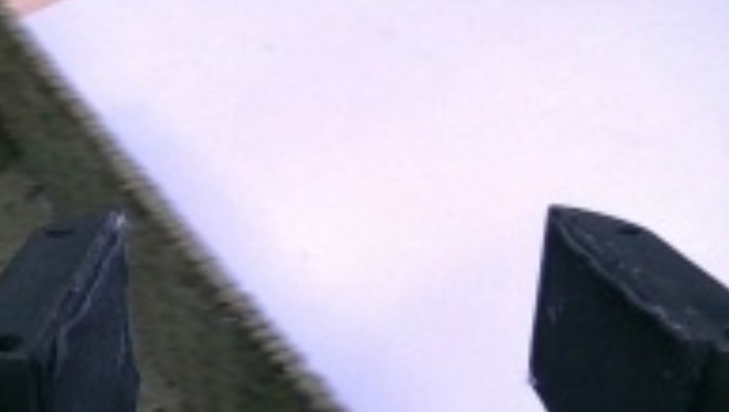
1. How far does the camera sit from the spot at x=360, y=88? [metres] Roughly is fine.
0.42 metres
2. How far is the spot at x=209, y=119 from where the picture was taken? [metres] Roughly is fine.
0.40 metres
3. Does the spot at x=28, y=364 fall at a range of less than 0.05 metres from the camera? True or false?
false
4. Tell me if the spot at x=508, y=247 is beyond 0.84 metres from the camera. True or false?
false
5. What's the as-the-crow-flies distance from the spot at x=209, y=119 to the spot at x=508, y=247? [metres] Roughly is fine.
0.16 metres
